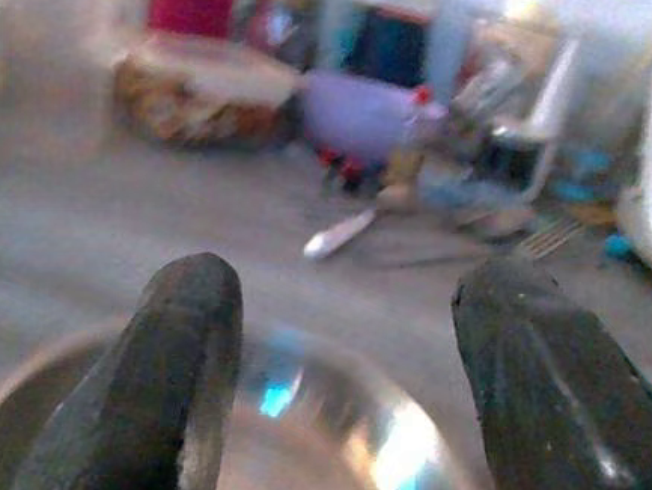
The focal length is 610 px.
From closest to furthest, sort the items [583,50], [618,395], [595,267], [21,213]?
[618,395], [21,213], [595,267], [583,50]

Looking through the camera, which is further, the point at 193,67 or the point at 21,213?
the point at 193,67

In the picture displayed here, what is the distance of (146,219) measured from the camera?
1.133 ft

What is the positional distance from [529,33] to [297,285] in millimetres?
394

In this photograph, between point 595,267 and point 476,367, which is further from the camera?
point 595,267

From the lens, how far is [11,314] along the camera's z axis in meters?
0.24

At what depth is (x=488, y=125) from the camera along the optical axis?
0.55m

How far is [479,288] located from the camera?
91 millimetres

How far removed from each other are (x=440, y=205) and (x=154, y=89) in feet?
0.76

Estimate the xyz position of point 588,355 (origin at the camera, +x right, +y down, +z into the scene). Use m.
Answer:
(0.029, 0.012, 0.069)

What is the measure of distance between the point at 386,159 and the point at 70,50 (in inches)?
9.75

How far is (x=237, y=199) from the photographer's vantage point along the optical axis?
0.40 m

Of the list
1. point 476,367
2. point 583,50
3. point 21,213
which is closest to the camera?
point 476,367

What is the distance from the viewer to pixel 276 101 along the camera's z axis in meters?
0.47

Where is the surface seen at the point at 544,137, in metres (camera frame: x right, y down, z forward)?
(0.191, -0.094, 0.540)

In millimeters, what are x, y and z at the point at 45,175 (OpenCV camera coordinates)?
(-171, -43, 365)

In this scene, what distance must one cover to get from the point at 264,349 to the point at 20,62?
262 mm

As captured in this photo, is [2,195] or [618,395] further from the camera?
[2,195]

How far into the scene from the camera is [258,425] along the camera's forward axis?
0.21m

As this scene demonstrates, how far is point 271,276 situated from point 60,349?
0.489 ft

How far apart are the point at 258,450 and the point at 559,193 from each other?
0.44 m

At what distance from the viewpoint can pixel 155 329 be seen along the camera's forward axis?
0.232 ft

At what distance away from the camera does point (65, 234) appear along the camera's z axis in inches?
12.08
